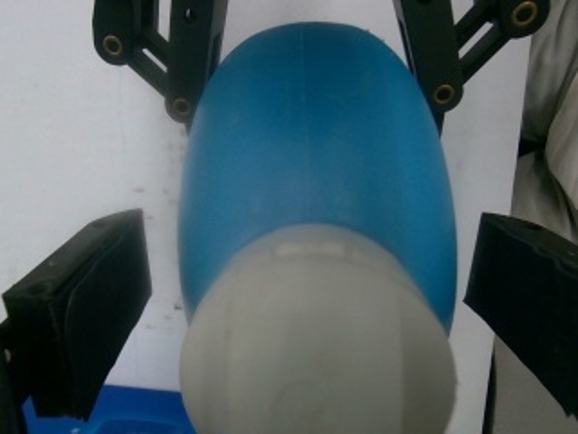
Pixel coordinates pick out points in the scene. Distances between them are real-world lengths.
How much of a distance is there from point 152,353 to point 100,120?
0.662ft

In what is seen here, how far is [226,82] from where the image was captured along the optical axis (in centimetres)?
7.2

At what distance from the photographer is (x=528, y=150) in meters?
0.44

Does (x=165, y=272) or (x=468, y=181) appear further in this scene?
(x=165, y=272)

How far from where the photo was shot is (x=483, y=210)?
0.978 feet

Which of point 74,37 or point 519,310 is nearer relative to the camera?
point 519,310

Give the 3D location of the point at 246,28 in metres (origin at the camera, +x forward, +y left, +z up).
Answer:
(0.287, 0.032, 0.139)

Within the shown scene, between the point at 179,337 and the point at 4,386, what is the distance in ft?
0.95

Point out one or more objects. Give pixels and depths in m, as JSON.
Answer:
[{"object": "white cap", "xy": [320, 333], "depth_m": 0.036}]

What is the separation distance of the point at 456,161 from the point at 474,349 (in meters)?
0.15

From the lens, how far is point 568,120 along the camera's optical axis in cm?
39.1

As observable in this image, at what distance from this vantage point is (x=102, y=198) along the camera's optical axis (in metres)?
0.32

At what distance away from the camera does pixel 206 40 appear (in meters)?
0.08

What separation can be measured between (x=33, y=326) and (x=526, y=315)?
0.339 ft

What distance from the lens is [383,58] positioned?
0.227 ft

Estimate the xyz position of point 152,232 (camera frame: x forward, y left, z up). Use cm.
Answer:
(31.9, 11.3, -1.3)

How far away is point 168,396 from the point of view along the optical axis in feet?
1.09

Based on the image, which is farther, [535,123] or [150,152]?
[535,123]
